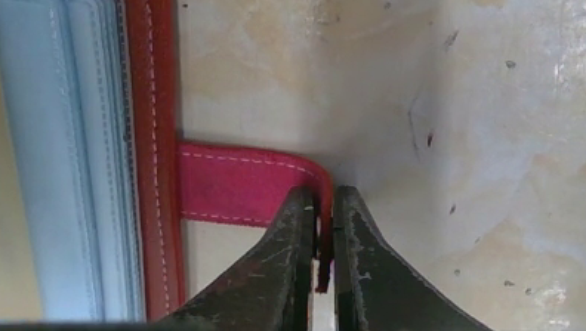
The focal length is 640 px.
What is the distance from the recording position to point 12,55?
13.8 centimetres

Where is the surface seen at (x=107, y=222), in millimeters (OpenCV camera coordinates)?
(-43, 13, 155)

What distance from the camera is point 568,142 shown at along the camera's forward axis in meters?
0.134

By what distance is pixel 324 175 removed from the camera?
0.490ft

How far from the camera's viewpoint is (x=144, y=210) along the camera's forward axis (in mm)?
157

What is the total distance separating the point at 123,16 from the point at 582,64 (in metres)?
0.096

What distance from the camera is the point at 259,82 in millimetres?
142

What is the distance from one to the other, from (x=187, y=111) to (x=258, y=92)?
0.71 inches

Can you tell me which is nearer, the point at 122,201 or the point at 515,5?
the point at 515,5

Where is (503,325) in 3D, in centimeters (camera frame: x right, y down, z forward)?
(5.3, 4.0, 16.1)

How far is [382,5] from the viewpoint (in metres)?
0.128

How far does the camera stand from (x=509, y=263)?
0.152m

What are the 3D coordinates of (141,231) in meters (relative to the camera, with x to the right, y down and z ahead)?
(-0.036, 0.015, 0.159)

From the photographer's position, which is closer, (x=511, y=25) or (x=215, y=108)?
(x=511, y=25)

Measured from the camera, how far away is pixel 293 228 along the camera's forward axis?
114mm

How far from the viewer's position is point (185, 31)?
14.0cm

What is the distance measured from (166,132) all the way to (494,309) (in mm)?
91

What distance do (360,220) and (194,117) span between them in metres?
0.052

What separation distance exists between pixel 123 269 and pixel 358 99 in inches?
2.77

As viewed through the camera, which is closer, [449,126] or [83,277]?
[449,126]
